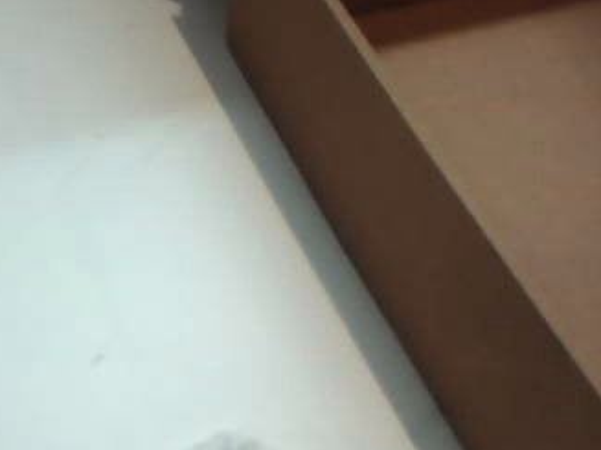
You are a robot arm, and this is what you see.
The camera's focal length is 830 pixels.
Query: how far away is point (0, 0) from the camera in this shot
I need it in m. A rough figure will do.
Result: 0.29
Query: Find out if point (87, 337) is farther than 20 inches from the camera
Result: no
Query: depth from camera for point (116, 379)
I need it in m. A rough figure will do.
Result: 0.22
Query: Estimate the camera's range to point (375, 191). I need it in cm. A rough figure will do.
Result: 24
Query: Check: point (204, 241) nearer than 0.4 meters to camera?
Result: yes
